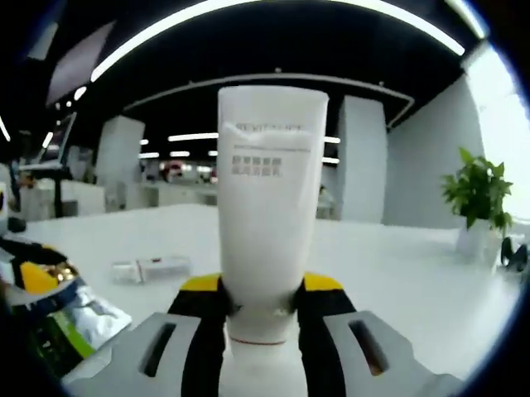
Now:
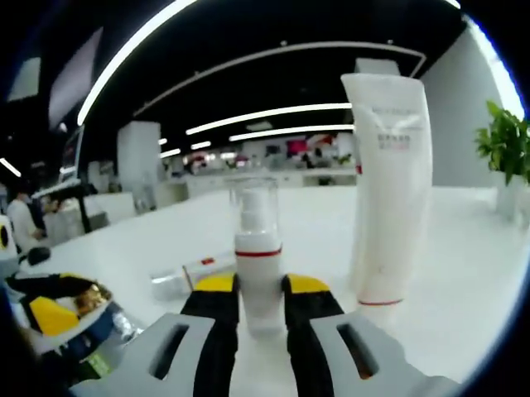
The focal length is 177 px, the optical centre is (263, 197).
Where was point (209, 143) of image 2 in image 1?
[188, 154]
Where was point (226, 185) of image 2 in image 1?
[197, 199]
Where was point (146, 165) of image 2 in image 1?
[123, 162]
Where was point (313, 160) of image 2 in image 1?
hidden
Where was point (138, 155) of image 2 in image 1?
[118, 150]
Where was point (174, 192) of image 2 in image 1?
[145, 195]
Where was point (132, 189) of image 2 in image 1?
[105, 184]
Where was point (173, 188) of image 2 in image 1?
[145, 191]
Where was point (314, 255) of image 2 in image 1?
hidden
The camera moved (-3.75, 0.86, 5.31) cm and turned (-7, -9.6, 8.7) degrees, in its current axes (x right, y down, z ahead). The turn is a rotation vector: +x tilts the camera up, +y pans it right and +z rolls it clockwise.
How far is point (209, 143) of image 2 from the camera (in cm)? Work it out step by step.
In image 1: (188, 154)
Lens distortion: too large to triangulate
Depth by eye ~ 491.1 cm
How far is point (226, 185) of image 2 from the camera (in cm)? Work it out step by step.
In image 1: (197, 199)
Lens distortion: small
Without the rotation = (197, 199) rotated by (7, 9.6, -8.7) degrees = (228, 185)
Disparity in x = 228 - 226 = 2 px, too small to triangulate
Depth by eye ~ 269.4 cm
